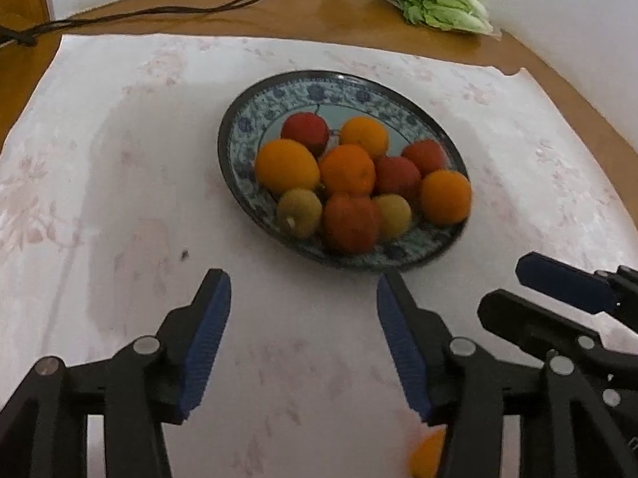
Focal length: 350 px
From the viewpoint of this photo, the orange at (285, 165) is 19.0 centimetres away.
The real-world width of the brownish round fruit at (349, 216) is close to 2.9 centimetres.
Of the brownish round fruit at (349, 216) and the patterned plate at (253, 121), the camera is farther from the patterned plate.
